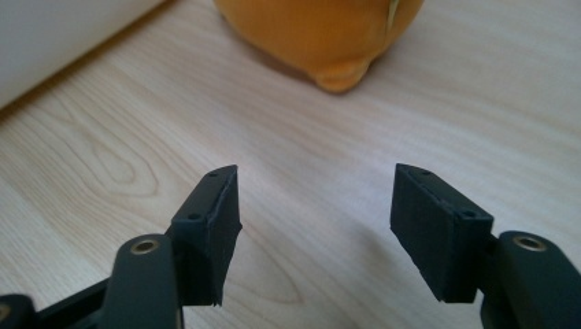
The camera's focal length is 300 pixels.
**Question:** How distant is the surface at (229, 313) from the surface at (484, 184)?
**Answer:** Just about 11.7 centimeters.

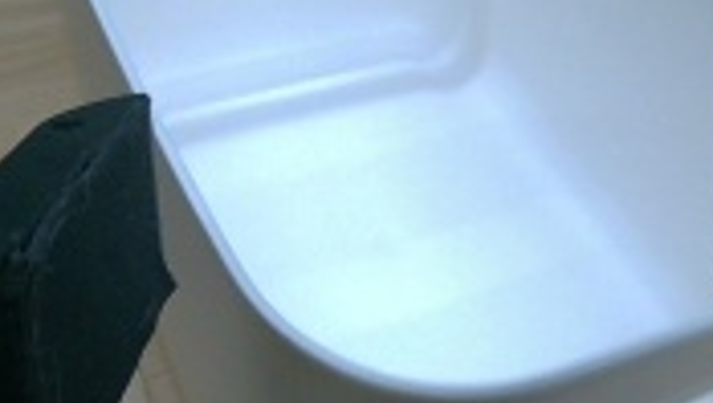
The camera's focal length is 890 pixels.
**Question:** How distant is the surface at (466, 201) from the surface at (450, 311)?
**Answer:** Just about 5.3 centimeters.

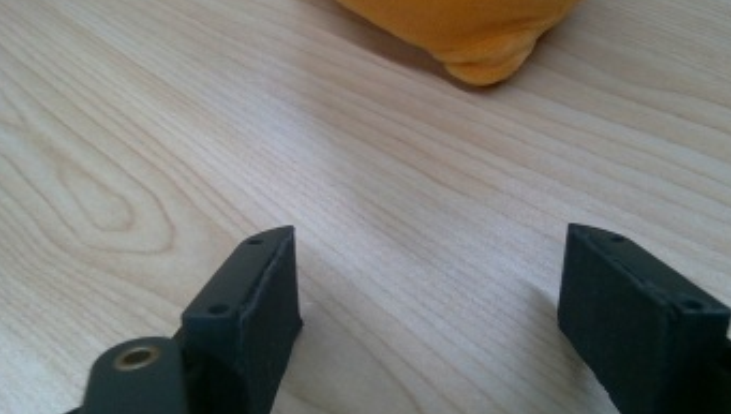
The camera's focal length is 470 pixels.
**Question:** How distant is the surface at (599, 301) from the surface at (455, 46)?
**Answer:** Just about 8.6 centimeters.

